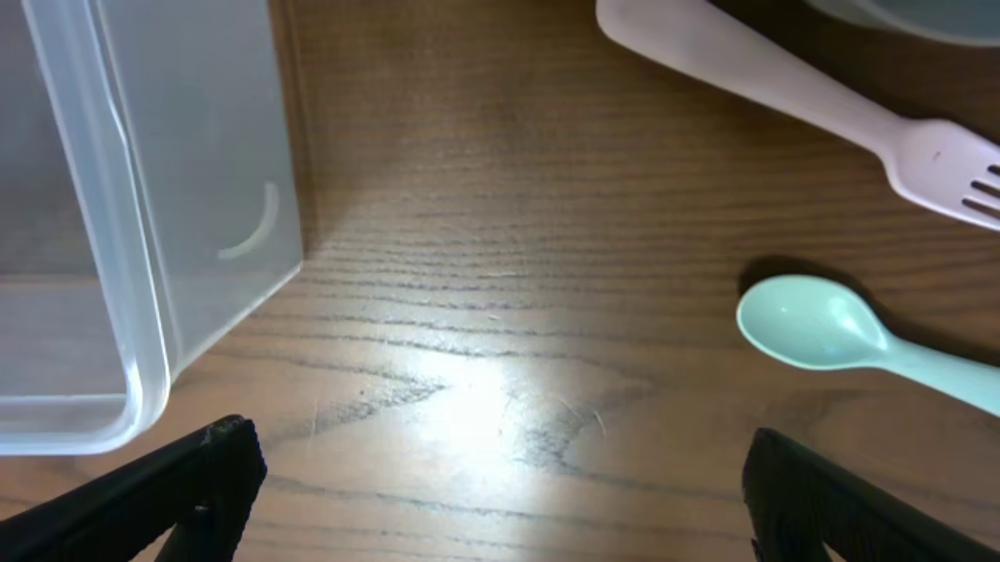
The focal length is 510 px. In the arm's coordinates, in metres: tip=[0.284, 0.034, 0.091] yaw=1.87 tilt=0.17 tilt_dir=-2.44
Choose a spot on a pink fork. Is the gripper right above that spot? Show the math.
Pink fork: at (797, 102)
Where the gripper would land: (515, 296)
Gap right in the image ≈ 0.090 m
Gap up in the image ≈ 0.071 m
Image right, in the arm's axes = (cos(yaw), sin(yaw)) = (cos(1.87), sin(1.87)) = (-0.295, 0.956)
Image up, in the arm's axes = (-sin(yaw), cos(yaw)) = (-0.956, -0.295)
Move = gap right × image right + gap up × image up = 0.090 × (-0.295, 0.956) + 0.071 × (-0.956, -0.295) = (-0.094, 0.065) m
Goal = tip + move = (0.284, 0.034) + (-0.094, 0.065) = (0.190, 0.099) m
Distance to move = √((-0.094)² + 0.065²) = 0.114 m
Lined up (within 0.02 m)? 0.114 ≥ 0.02, so no
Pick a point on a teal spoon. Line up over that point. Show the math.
Teal spoon: at (846, 331)
Where the gripper would land: (515, 296)
Gap right in the image ≈ 0.119 m
Gap up in the image ≈ -0.007 m
Image right, in the arm's axes = (cos(yaw), sin(yaw)) = (cos(1.87), sin(1.87)) = (-0.295, 0.956)
Image up, in the arm's axes = (-sin(yaw), cos(yaw)) = (-0.956, -0.295)
Move = gap right × image right + gap up × image up = 0.119 × (-0.295, 0.956) + (-0.007) × (-0.956, -0.295) = (-0.028, 0.116) m
Goal = tip + move = (0.284, 0.034) + (-0.028, 0.116) = (0.256, 0.150) m
Distance to move = √((-0.028)² + 0.116²) = 0.119 m
Lined up before the move (within 0.02 m)? 0.119 ≥ 0.02, so no
